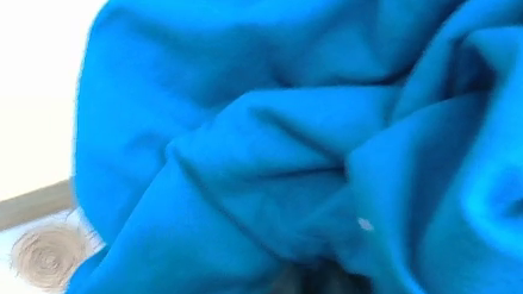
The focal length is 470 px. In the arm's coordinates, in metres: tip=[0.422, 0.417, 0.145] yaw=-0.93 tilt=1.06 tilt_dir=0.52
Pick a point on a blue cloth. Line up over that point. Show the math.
Blue cloth: pixel (449, 111)
Going straight down, the gripper lands at: (314, 274)
Error right in the image ≈ 0.018 m
Error up in the image ≈ 0.032 m
Image right, in the arm's axes = (cos(yaw), sin(yaw)) = (cos(-0.93), sin(-0.93)) = (0.598, -0.802)
Image up, in the arm's axes = (-sin(yaw), cos(yaw)) = (0.802, 0.598)
Move = error right * image right + error up * image up = 0.018 * (0.598, -0.802) + 0.032 * (0.802, 0.598) = (0.036, 0.005) m
New position = tip + move = (0.422, 0.417) + (0.036, 0.005) = (0.458, 0.422) m
Distance to move = sqrt(0.036^2 + 0.005^2) = 0.036 m
Lined up to begin with (within 0.02 m)? 0.036 >= 0.02, so no
